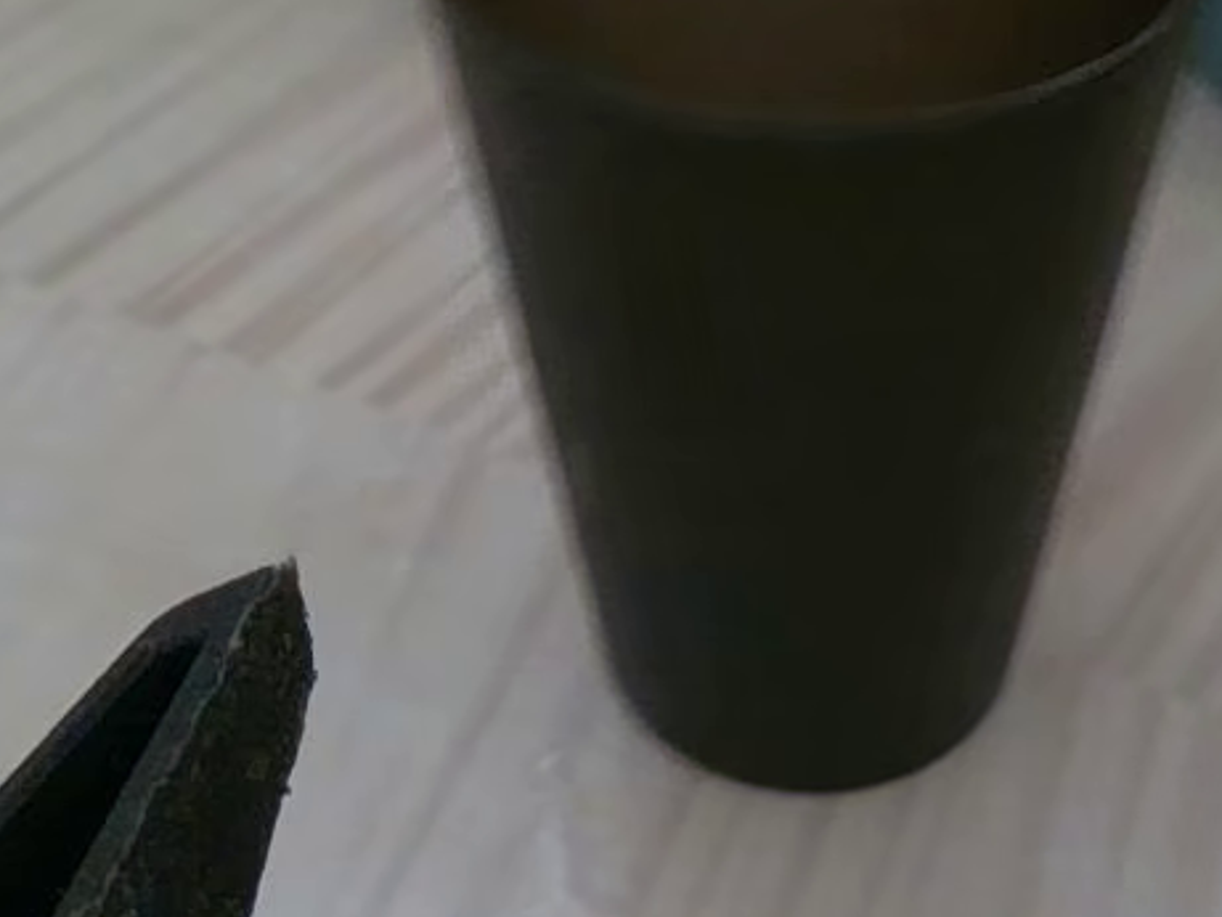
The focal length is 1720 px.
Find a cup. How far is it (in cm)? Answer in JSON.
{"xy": [804, 250], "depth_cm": 16.5}
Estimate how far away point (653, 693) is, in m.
0.25
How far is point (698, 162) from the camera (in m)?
0.16
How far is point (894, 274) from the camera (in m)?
0.17
